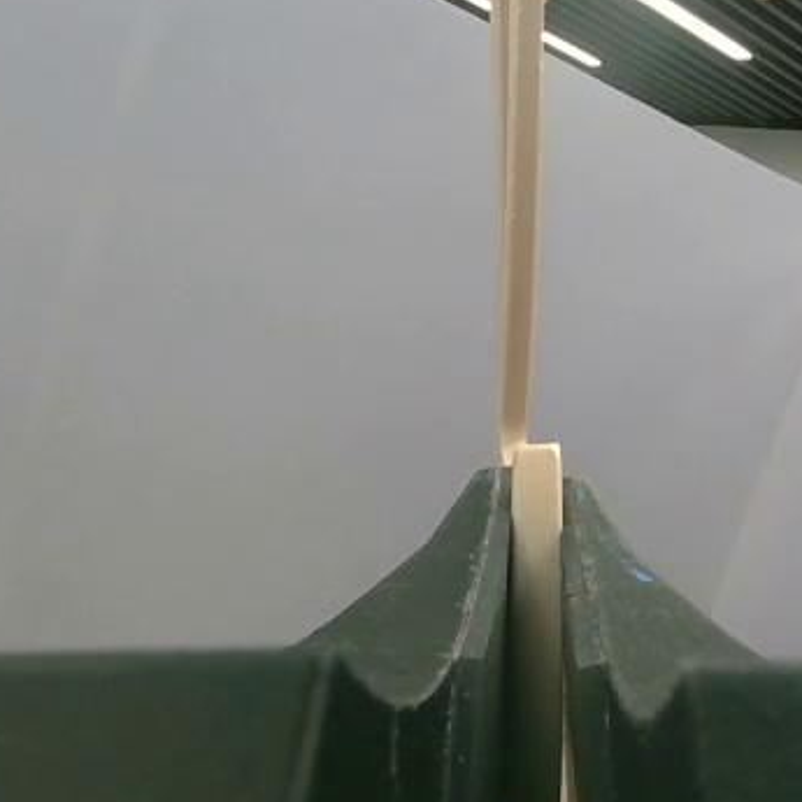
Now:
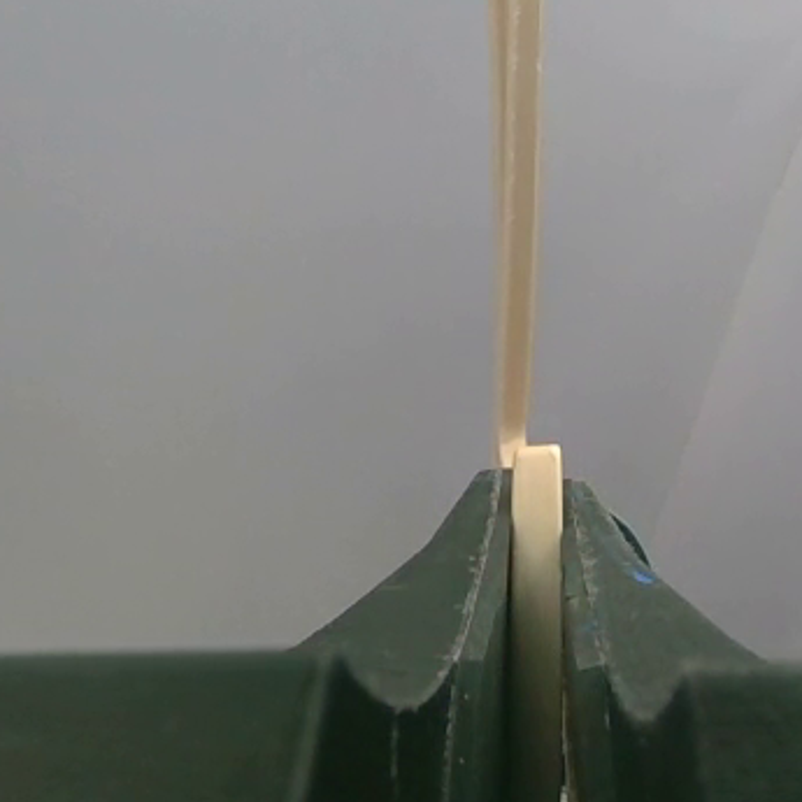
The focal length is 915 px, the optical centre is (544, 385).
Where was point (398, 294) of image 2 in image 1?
[432, 485]
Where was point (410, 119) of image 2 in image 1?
[453, 333]
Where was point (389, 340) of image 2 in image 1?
[420, 528]
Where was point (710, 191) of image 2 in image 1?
[722, 405]
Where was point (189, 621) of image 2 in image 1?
hidden
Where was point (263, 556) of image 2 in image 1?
hidden
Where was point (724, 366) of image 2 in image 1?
[736, 569]
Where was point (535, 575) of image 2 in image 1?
moved
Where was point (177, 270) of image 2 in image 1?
[239, 454]
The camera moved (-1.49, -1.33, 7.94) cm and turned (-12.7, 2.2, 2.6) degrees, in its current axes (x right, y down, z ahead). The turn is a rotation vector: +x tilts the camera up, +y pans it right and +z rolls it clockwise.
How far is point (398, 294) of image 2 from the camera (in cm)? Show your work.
Same point in image 1: (432, 485)
Lens distortion: small
With the camera's turn undone = (432, 485) rotated by (12.7, -2.2, -2.6) degrees = (396, 287)
Parallax in y = 287 - 294 = -7 px, too small to triangulate
Depth by eye: about 84.1 cm
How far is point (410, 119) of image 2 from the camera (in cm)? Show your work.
Same point in image 1: (453, 333)
Lens distortion: small
With the camera's turn undone = (453, 333) rotated by (12.7, -2.2, -2.6) degrees = (406, 128)
Parallax in y = 128 - 119 = 9 px, too small to triangulate
Depth by eye: about 77.9 cm
